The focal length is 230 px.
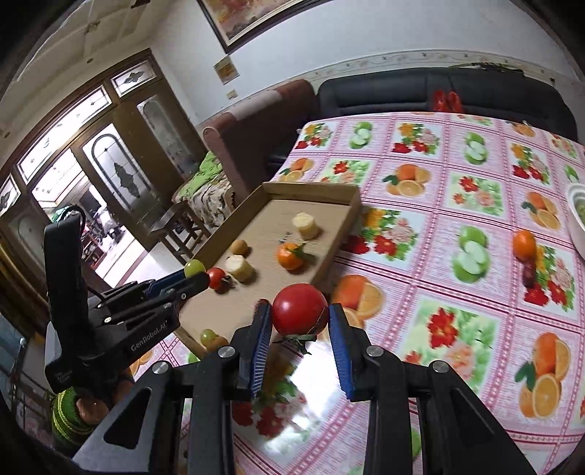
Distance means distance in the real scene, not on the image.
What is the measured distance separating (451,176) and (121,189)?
3190 millimetres

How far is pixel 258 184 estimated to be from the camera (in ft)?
4.776

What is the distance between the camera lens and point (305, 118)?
5.084 ft

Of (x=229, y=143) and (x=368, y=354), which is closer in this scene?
(x=368, y=354)

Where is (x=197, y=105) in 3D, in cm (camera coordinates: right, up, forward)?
(-141.3, 204.4, 242.5)

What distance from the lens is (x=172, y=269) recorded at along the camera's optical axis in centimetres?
202.9

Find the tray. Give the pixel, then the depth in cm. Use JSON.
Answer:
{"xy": [311, 190], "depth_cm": 37.0}

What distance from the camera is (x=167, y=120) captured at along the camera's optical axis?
7.757 ft

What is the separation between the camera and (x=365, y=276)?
10.04 inches

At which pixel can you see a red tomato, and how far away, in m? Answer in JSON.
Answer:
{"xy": [299, 309], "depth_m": 0.112}

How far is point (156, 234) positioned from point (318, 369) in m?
2.029

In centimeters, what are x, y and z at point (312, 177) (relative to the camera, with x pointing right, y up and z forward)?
(2.9, 15.1, 44.2)

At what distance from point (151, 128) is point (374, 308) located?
132.36 inches

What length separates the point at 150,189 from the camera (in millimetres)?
2475

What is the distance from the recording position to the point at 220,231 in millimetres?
376

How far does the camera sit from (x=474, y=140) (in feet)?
0.960

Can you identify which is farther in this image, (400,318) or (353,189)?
(353,189)

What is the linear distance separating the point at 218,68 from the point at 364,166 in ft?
8.380

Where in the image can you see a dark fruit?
[528,274]

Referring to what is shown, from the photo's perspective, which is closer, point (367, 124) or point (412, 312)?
point (412, 312)
